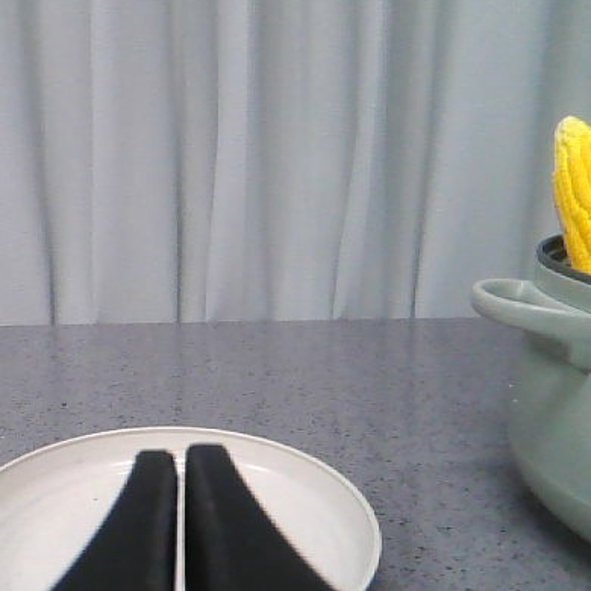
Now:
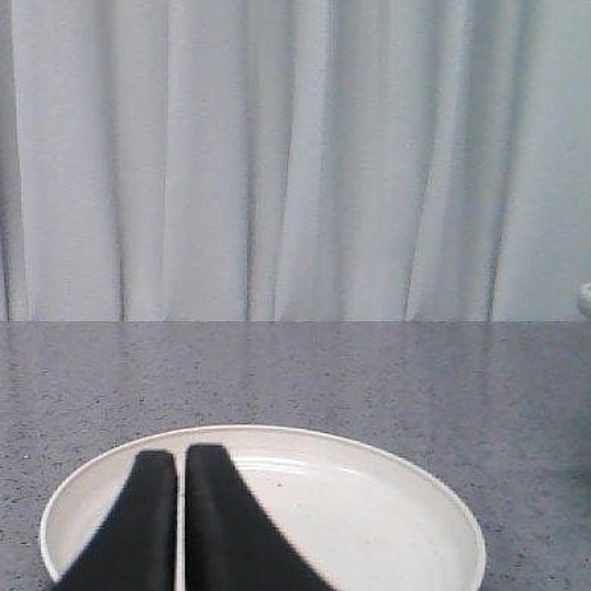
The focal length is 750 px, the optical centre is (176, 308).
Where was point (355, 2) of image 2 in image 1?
[276, 5]
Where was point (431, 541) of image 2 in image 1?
[333, 537]
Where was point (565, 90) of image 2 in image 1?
[480, 92]
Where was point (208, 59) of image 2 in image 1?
[132, 61]
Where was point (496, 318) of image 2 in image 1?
[419, 315]
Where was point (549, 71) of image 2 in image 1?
[464, 74]
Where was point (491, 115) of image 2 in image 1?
[410, 117]
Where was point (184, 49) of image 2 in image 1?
[107, 50]
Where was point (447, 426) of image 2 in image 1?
[363, 422]
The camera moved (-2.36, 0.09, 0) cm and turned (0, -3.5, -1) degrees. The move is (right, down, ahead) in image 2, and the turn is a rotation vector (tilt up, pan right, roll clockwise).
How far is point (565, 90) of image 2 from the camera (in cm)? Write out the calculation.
In image 1: (480, 92)
Lens distortion: small
Corrected for the turn = (480, 92) rotated by (0, 3.5, 1) degrees = (539, 92)
Disparity in x = 539 − 565 = -26 px
Pixels from centre = 539 − 176 = 363 px
Depth = (focal length × move right − pixels from centre × move ahead) / disparity = (750 × (-2.36) − 363 × 0) / (-26) = (-1770 − 0) / (-26) = -1770 / (-26) = 68.1 cm
